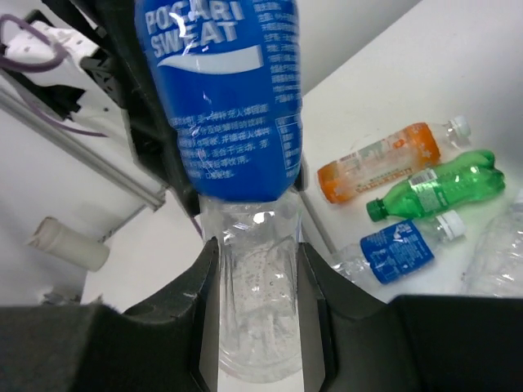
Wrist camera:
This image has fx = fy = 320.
the green bottle seen at (x=467, y=179) - width: 5.5 centimetres
depth reading for the orange bottle seen at (x=411, y=150): 43.6 centimetres
farther one between the green bottle seen at (x=467, y=179) and the blue label seen at (x=224, y=57): the green bottle
